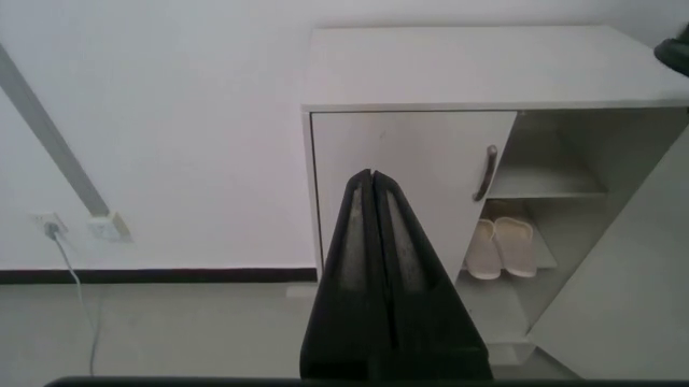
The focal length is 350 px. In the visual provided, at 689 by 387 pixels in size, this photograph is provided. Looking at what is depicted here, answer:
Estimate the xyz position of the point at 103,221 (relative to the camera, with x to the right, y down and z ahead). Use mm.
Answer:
(-668, 70, 984)

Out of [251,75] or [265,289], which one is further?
[265,289]

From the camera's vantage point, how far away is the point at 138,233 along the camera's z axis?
1056mm

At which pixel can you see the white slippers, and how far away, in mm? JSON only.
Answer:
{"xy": [501, 247], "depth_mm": 846}

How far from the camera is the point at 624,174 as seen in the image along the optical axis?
2.033ft

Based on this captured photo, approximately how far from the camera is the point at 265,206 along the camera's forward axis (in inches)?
38.50

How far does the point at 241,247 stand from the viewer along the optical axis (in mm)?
1102

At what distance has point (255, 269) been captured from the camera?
1.163 m

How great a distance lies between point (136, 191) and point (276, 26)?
59.2 centimetres

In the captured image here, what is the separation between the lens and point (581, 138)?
738 mm

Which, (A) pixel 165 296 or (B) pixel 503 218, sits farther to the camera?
(A) pixel 165 296

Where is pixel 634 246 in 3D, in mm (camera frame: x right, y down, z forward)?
(520, 89, 625)

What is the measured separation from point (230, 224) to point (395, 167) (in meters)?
0.674

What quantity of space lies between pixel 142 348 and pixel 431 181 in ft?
3.417

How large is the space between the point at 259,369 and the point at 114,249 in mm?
588

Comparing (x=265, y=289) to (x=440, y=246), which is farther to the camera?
(x=265, y=289)

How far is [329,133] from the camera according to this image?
45.3 cm

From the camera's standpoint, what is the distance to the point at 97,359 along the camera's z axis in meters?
1.051
